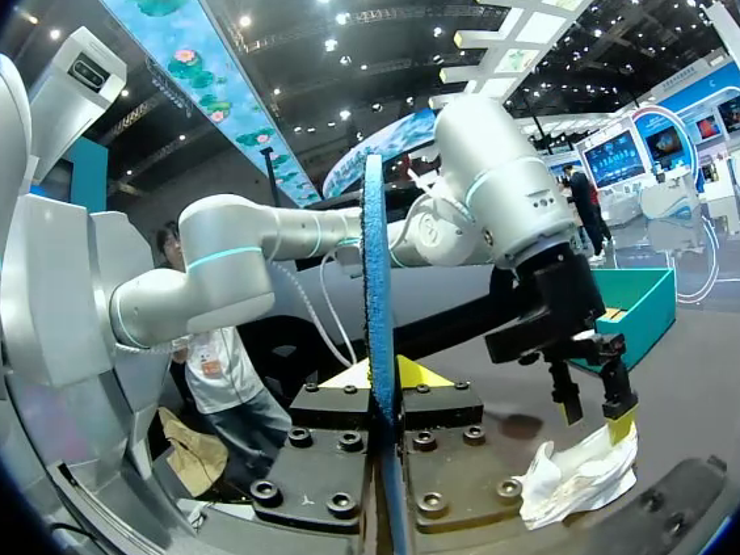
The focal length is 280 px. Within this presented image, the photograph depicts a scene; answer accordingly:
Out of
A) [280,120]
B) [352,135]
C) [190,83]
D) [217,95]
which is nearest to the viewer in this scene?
[190,83]

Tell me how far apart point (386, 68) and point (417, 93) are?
122.3 cm

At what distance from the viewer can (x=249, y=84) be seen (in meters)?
4.378

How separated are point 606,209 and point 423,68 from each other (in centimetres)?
548.2

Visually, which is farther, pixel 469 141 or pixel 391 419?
pixel 469 141

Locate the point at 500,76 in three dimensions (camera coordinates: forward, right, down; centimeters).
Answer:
(543.5, 345.7, -536.4)

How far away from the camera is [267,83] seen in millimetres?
4646

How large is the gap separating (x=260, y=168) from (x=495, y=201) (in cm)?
745.2

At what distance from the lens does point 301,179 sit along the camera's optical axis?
6959 millimetres

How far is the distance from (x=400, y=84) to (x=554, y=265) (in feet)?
23.418

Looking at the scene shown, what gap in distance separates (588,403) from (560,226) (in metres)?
0.422

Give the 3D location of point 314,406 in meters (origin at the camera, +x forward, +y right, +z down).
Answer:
(0.081, -0.018, 0.041)

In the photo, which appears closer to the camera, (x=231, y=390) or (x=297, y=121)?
(x=231, y=390)

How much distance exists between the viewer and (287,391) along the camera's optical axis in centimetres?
273.7

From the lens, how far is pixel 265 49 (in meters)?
3.906

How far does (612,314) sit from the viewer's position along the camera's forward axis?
1.978 feet

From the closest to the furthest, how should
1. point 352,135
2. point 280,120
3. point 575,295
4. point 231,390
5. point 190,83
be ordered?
point 575,295 < point 231,390 < point 190,83 < point 280,120 < point 352,135

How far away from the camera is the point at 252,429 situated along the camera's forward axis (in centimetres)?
118.2

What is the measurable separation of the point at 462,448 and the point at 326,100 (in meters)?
7.061

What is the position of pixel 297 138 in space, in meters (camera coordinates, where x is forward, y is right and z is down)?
(6.392, -1.933, -3.549)

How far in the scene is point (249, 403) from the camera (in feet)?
3.827

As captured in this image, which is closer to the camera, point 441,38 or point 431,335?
point 431,335

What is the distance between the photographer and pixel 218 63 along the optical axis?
12.025ft
